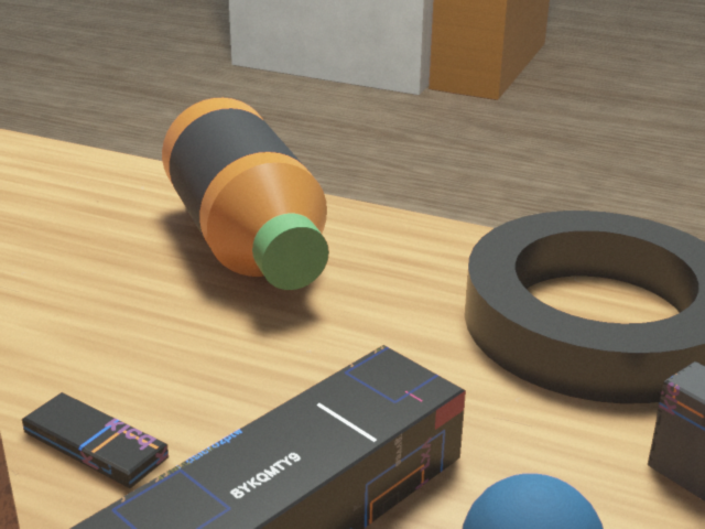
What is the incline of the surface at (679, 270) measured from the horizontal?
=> 90 deg
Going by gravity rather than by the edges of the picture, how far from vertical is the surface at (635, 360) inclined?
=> 0 deg
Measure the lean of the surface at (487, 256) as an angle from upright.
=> 90 deg
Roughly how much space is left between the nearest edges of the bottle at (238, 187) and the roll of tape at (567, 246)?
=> 59 mm
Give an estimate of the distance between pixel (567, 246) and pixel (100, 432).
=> 225 mm
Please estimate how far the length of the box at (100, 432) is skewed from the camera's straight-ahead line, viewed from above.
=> 57 deg
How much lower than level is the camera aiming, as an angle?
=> 30 deg
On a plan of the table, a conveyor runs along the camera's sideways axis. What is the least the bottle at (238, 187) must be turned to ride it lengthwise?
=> 67 deg
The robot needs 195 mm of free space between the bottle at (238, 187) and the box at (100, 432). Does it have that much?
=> No
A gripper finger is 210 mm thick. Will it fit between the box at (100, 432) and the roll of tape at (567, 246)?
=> No
